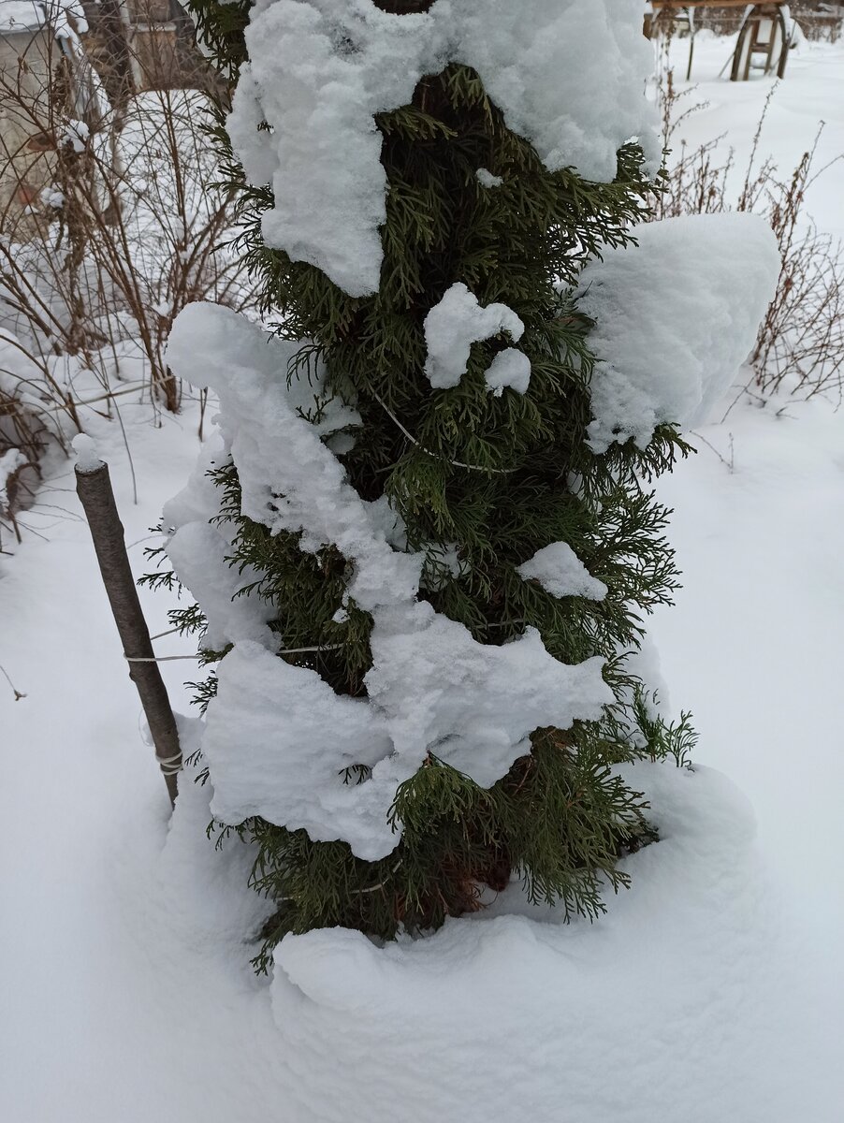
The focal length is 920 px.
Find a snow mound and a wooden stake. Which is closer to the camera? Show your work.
Snow mound: at (674, 321), depth ≈ 96.4 cm
Wooden stake: at (130, 617), depth ≈ 132.6 cm
Depths: 96.4 < 132.6
Closer: snow mound
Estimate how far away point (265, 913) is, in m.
1.41
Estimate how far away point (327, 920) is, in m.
1.26
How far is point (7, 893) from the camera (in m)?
1.53
